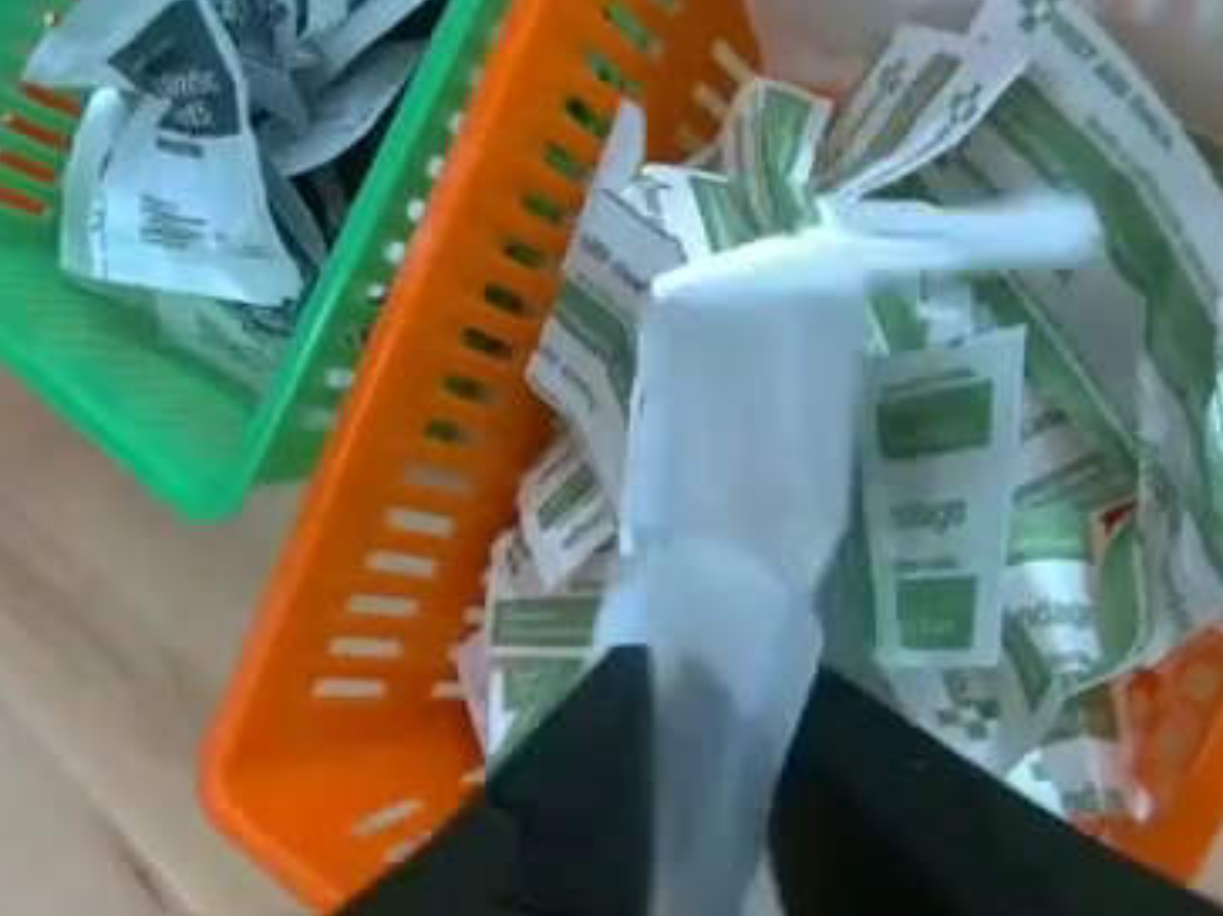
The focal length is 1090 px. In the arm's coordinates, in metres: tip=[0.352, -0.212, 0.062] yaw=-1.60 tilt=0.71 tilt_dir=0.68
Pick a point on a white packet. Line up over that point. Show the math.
White packet: at (742, 516)
Going straight down, the gripper lands at: (720, 681)
Gap right in the image ≈ 0.006 m
Gap up in the image ≈ 0.016 m
Image right, in the arm's axes = (cos(yaw), sin(yaw)) = (cos(-1.60), sin(-1.60)) = (-0.029, -1.000)
Image up, in the arm's axes = (-sin(yaw), cos(yaw)) = (1.000, -0.029)
Move = gap right * image right + gap up * image up = 0.006 * (-0.029, -1.000) + 0.016 * (1.000, -0.029) = (0.016, -0.006) m
Goal = tip + move = (0.352, -0.212) + (0.016, -0.006) = (0.368, -0.218) m
Distance to move = sqrt(0.016^2 + (-0.006)^2) = 0.017 m
Lined up before the move (within 0.02 m)? 0.017 < 0.02, so yes
